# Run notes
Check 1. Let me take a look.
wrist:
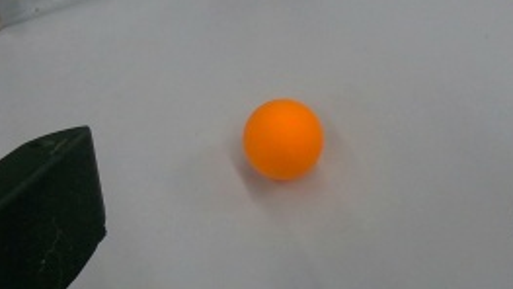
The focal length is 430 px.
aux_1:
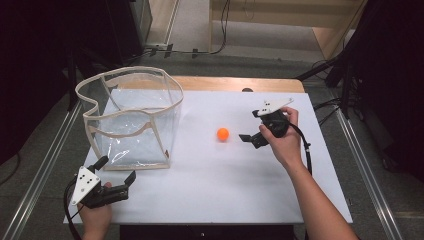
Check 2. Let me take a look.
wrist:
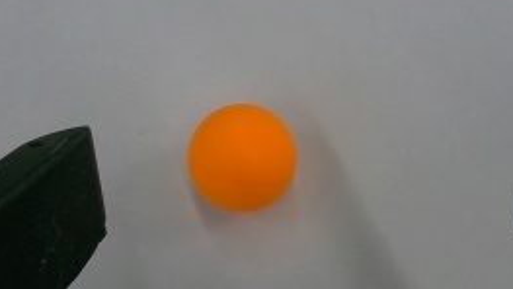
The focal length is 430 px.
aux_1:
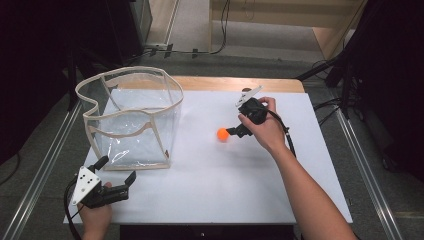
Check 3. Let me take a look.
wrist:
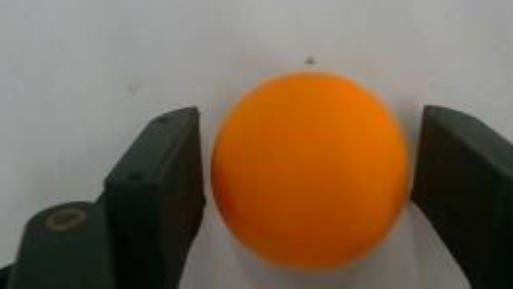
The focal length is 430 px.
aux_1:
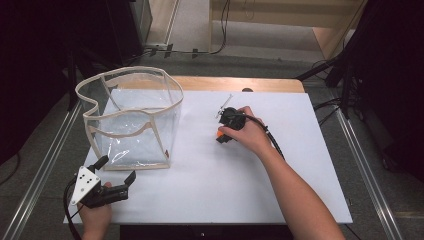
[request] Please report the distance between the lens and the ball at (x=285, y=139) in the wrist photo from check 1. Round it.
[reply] The depth is 0.20 m.
